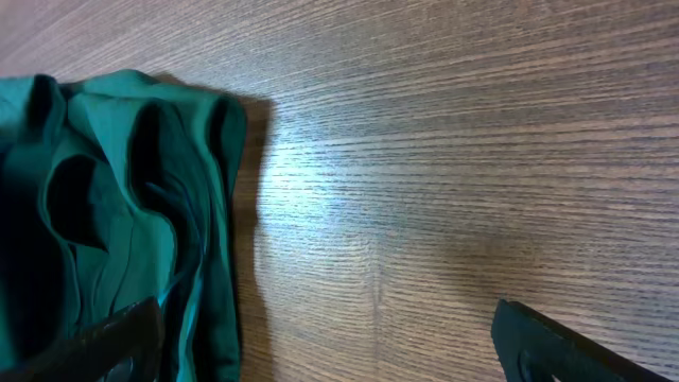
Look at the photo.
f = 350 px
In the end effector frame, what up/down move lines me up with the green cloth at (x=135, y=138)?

Up: 22 millimeters

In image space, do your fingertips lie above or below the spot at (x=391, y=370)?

Above

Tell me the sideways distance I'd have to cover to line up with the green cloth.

Left: 105 millimeters

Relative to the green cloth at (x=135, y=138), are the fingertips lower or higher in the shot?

Lower

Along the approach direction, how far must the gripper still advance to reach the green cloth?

101 millimeters

